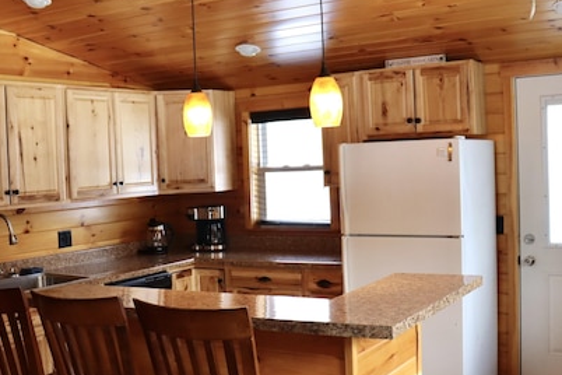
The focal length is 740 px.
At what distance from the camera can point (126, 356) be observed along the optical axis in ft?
6.86

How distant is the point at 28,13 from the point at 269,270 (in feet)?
6.88

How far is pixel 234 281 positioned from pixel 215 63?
1.45 meters

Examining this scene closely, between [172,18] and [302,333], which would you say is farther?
[172,18]

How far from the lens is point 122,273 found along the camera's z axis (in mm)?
4308

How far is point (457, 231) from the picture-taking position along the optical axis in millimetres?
4021

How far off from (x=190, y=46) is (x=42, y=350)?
2027 millimetres

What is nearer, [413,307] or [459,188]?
[413,307]

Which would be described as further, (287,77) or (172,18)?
(287,77)

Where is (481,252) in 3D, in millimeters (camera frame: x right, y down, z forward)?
(1158, 377, 4283)

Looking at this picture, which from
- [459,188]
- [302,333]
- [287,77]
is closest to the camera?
[302,333]

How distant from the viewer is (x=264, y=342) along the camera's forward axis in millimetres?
2436

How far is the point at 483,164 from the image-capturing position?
14.3 ft

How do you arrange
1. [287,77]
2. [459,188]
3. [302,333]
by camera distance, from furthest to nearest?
[287,77] → [459,188] → [302,333]

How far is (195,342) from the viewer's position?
77.1 inches

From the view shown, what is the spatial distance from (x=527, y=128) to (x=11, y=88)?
3031 mm

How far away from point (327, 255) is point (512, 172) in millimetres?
1271

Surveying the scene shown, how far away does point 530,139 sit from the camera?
4510 millimetres

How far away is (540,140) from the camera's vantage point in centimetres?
448

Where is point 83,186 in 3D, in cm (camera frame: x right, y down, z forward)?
(-122, 0, 450)

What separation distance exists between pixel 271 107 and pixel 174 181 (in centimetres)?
86

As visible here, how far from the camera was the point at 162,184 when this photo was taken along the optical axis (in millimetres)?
5078

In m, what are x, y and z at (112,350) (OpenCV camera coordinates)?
(-0.49, 0.47, 2.11)
